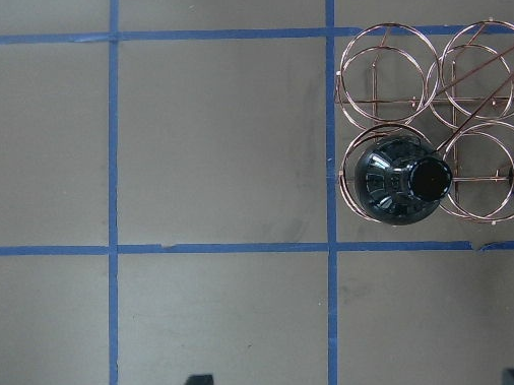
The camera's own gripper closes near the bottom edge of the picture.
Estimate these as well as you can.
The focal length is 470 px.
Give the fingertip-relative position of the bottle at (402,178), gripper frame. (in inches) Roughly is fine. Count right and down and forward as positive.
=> 1, -3, 5
